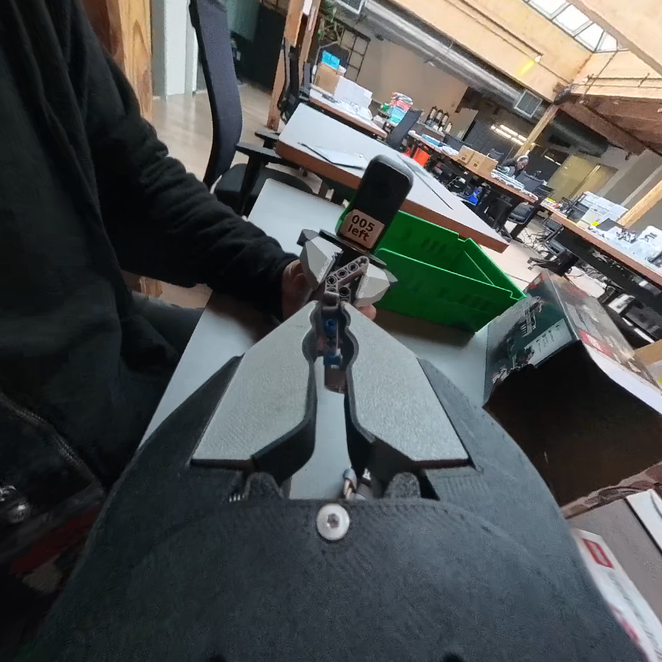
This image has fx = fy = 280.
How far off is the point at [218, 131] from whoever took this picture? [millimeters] about 994 mm
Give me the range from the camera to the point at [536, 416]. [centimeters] about 40.5 cm
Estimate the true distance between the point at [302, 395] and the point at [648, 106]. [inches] about 332.6 in
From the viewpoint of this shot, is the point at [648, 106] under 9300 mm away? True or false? true
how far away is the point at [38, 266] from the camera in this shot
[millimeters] about 190 mm
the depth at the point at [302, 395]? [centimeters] about 8.1 cm
